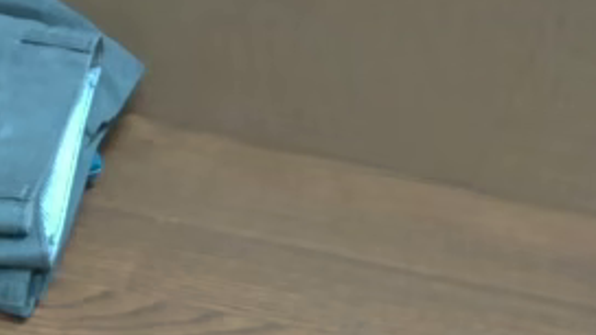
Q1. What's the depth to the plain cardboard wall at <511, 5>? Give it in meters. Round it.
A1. That's 0.58m.

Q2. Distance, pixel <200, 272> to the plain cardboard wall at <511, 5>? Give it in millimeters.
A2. Just about 330mm.

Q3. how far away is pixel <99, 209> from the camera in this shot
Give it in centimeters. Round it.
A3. 46cm.

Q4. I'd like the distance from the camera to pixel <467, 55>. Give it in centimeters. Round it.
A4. Around 60cm.

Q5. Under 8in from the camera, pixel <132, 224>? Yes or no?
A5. No.

